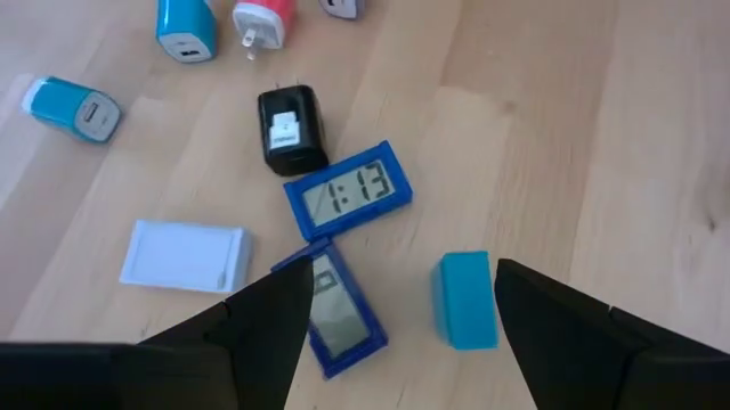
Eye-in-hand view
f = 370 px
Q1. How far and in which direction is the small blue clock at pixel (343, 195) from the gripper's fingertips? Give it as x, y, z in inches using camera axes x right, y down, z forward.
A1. (-0.9, -1.0, 3.5)

